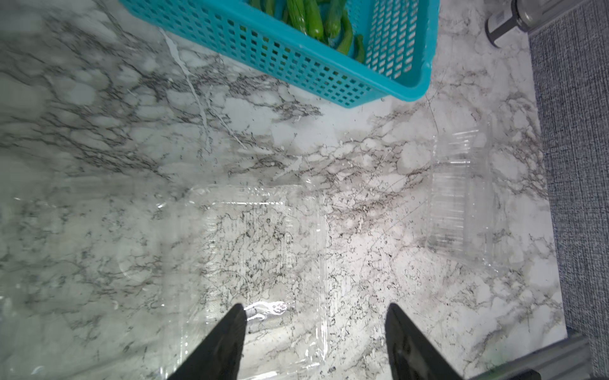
if the hand moves 0.3 m straight ahead, does it still fall short of the teal basket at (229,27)
Answer in JSON.
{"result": false}
Which way should the end effector shift to line up with the teal basket, left or right? Answer in JSON.
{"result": "left"}
